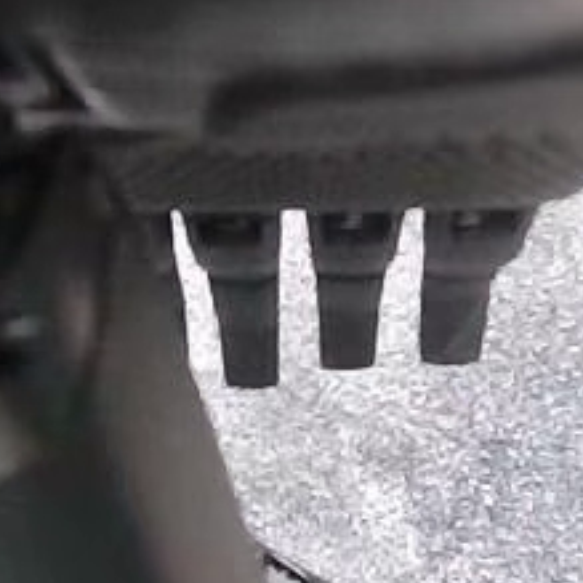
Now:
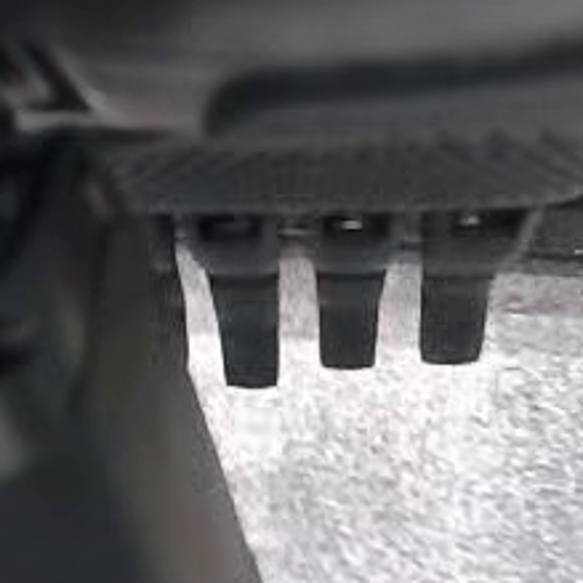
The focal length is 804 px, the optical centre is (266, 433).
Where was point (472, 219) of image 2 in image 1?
on the gripper
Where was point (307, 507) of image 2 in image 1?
hidden
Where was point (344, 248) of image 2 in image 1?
on the gripper
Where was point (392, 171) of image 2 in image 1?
on the gripper
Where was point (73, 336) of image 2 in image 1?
on the gripper
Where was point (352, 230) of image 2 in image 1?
on the gripper
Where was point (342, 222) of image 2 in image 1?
on the gripper
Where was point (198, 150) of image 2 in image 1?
on the gripper
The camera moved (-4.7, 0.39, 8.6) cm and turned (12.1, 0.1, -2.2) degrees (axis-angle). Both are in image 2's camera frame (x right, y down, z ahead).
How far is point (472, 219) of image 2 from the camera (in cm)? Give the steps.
Same point in image 1: it moves with the camera, so can't triangulate
Estimated depth ~ 10.8 cm
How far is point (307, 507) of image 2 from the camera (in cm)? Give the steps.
Same point in image 1: hidden, so can't triangulate
Estimated depth ~ 54.2 cm
